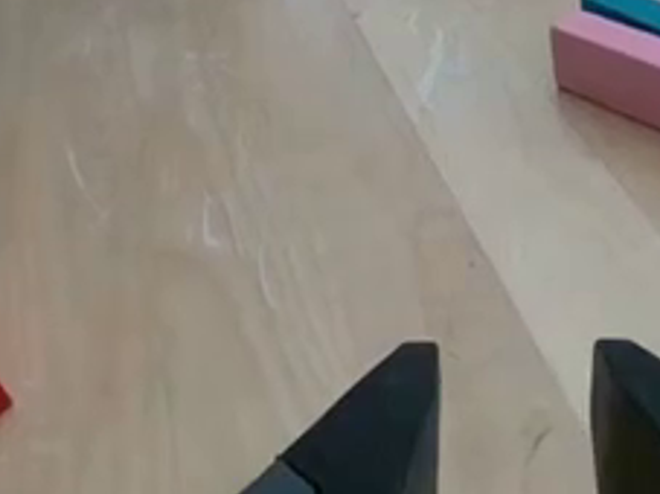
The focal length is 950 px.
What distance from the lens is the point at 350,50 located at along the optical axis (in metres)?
0.372

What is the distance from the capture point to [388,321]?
10.09 inches

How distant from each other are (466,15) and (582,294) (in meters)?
0.165

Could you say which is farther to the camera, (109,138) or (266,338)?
(109,138)

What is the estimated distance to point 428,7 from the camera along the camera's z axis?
0.386 m

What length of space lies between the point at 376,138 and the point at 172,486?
142 millimetres

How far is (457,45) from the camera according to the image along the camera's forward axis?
14.05 inches

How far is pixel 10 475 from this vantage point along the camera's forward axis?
0.810 ft

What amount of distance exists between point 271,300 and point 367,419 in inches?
7.51

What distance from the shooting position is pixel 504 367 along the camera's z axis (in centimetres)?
23.5

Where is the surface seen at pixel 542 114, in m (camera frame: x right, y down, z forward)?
(0.072, -0.045, 0.312)

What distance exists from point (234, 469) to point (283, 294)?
5.9 cm

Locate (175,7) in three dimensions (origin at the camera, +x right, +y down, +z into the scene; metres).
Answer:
(-0.069, -0.109, 0.435)

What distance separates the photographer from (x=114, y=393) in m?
0.259

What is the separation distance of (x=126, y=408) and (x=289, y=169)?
10.2cm

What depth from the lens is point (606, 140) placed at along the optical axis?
29.4cm

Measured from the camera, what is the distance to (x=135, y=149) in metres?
0.350

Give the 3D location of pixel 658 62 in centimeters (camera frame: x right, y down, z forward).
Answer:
(10.0, -5.6, 27.8)

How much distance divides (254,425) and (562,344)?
0.262 feet
